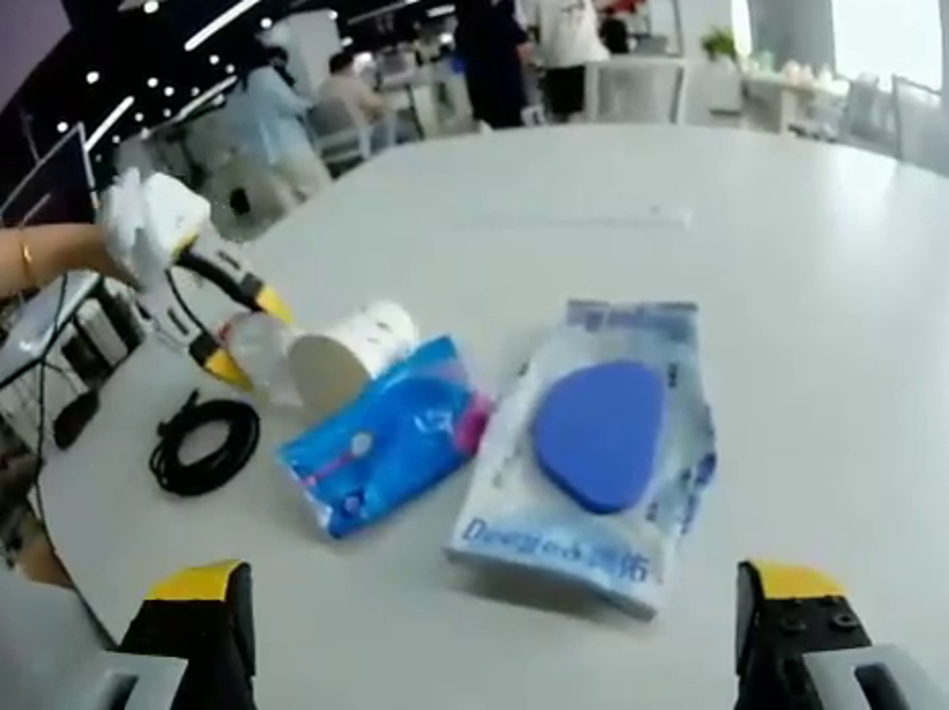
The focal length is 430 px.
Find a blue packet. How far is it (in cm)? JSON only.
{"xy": [415, 423], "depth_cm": 25.4}
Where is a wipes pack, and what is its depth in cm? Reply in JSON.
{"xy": [519, 521], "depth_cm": 20.2}
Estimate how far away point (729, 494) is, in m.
0.202
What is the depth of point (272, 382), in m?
0.310
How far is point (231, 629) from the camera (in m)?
0.069
